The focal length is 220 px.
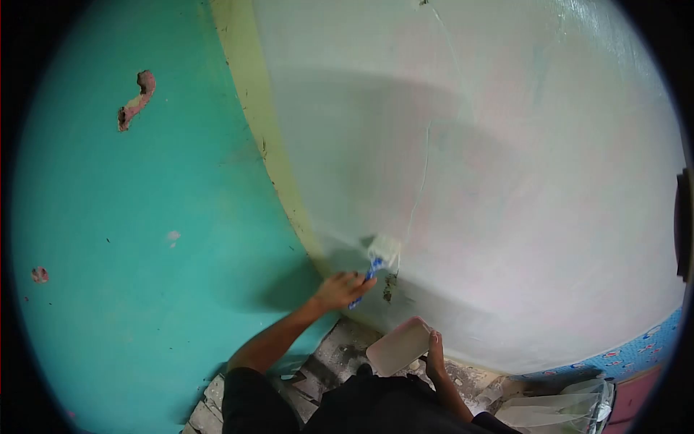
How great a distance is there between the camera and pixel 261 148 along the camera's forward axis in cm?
47.4

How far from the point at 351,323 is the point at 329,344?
229mm

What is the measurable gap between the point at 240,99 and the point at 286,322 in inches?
19.93

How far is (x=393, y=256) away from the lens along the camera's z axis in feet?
1.614

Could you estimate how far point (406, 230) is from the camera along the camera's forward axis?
0.452 meters

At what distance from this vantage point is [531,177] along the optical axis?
0.222 meters

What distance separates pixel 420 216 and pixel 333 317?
4.360ft

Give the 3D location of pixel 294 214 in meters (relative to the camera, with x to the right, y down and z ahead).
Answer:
(-0.175, -0.034, 0.664)

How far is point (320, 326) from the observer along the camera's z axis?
1.374 m

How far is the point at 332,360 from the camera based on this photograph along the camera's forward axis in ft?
4.565

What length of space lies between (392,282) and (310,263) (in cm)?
39.4

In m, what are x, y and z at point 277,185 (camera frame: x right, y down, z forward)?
(-0.211, -0.112, 0.597)

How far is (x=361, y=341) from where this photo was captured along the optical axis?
1.460 metres

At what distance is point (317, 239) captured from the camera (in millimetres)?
732

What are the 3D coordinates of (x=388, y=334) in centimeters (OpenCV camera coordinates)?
(10.1, 30.1, 55.6)

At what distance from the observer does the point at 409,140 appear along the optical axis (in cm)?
29.3

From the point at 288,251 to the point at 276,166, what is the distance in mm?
331
